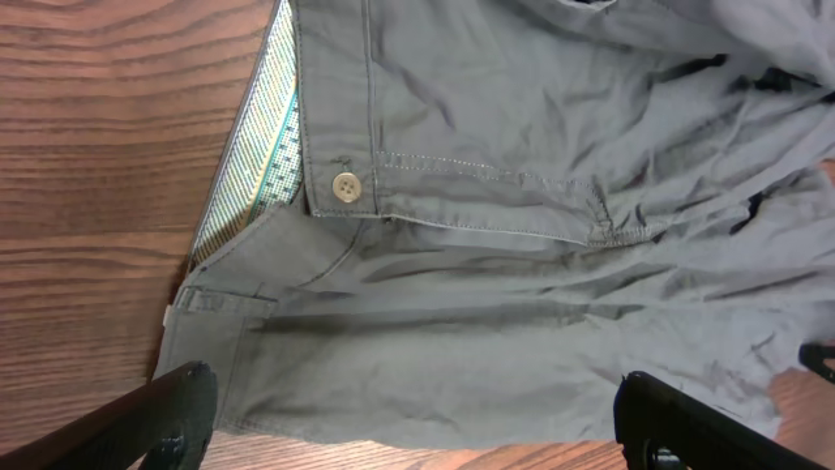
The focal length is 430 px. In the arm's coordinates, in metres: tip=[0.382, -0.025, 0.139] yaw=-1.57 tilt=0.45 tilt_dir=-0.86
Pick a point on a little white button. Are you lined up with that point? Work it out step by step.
Little white button: pixel (346, 182)
Where the gripper would land: (326, 256)
Gap right in the image ≈ 0.010 m
Gap up in the image ≈ 0.039 m
Image right, in the arm's axes = (cos(yaw), sin(yaw)) = (cos(-1.57), sin(-1.57)) = (0.001, -1.000)
Image up, in the arm's axes = (-sin(yaw), cos(yaw)) = (1.000, 0.001)
Move = gap right × image right + gap up × image up = 0.010 × (0.001, -1.000) + 0.039 × (1.000, 0.001) = (0.039, -0.010) m
Goal = tip + move = (0.382, -0.025) + (0.039, -0.010) = (0.421, -0.035) m
Length of the move = √(0.039² + (-0.010)²) = 0.040 m
Lined up (within 0.02 m)? 0.040 ≥ 0.02, so no
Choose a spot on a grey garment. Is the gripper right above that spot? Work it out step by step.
Grey garment: pixel (552, 256)
Where the gripper would land: (326, 256)
Gap right in the image ≈ 0.145 m
Gap up in the image ≈ -0.009 m
Image right, in the arm's axes = (cos(yaw), sin(yaw)) = (cos(-1.57), sin(-1.57)) = (0.001, -1.000)
Image up, in the arm's axes = (-sin(yaw), cos(yaw)) = (1.000, 0.001)
Move = gap right × image right + gap up × image up = 0.145 × (0.001, -1.000) + (-0.009) × (1.000, 0.001) = (-0.009, -0.145) m
Goal = tip + move = (0.382, -0.025) + (-0.009, -0.145) = (0.373, -0.170) m
Length of the move = √((-0.009)² + (-0.145)²) = 0.145 m
Lined up (within 0.02 m)? 0.145 ≥ 0.02, so no
